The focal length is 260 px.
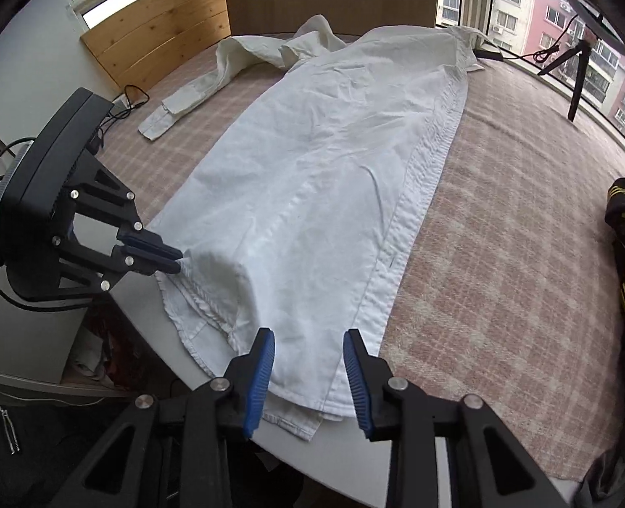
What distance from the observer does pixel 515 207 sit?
0.647 ft

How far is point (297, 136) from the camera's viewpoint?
243 millimetres

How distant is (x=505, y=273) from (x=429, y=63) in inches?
12.47

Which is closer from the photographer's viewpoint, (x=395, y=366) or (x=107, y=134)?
(x=395, y=366)

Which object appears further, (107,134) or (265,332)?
(107,134)

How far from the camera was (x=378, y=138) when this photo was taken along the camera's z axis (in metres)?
0.22

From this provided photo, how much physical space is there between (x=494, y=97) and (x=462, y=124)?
13.9 cm

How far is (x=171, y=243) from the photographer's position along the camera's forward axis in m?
0.22

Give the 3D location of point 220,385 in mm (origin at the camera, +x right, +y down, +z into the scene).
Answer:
(-32, 45, 77)

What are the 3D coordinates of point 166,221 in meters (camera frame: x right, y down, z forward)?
(-0.140, -0.033, 0.220)

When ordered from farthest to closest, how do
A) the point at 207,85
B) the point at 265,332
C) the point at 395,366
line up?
the point at 207,85, the point at 395,366, the point at 265,332

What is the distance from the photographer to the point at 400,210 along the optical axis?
0.20 m

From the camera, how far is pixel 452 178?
21.8 cm

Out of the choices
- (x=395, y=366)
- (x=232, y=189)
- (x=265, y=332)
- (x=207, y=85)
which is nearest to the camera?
(x=265, y=332)

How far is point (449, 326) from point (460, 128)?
9.10 inches

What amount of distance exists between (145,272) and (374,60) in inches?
14.55

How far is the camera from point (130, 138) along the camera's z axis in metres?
0.36

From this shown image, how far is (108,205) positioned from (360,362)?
0.19 metres

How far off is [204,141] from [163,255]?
0.19 meters

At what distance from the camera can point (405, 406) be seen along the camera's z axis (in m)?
0.07

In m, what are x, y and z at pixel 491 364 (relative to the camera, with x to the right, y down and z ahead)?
(0.137, 0.081, 0.149)

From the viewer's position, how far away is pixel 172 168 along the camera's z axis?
288mm
